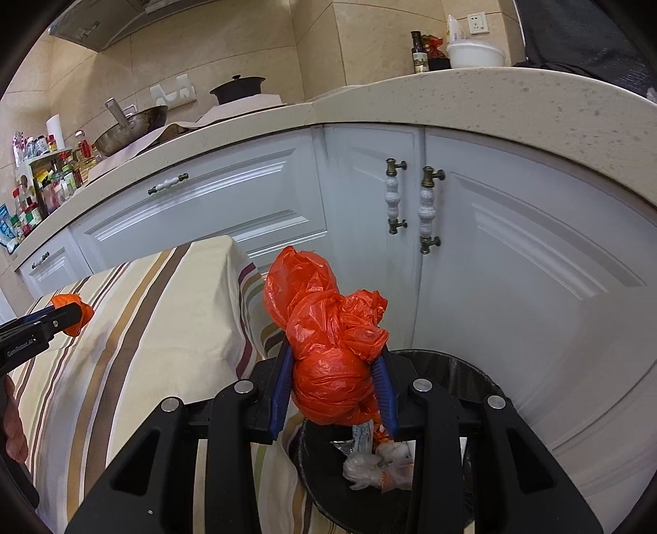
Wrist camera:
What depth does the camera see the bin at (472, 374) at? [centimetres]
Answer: 29.0 centimetres
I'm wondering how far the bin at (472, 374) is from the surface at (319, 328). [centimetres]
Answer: 29.4 centimetres
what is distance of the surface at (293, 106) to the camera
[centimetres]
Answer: 50.8 centimetres
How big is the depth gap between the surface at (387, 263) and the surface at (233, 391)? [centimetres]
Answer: 42.5 centimetres
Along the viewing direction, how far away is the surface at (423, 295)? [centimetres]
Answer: 40.1 centimetres
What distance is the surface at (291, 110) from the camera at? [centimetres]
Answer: 51.2 centimetres
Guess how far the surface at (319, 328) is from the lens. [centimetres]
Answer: 10.4 centimetres
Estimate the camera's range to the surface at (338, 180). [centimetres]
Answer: 60.7 centimetres
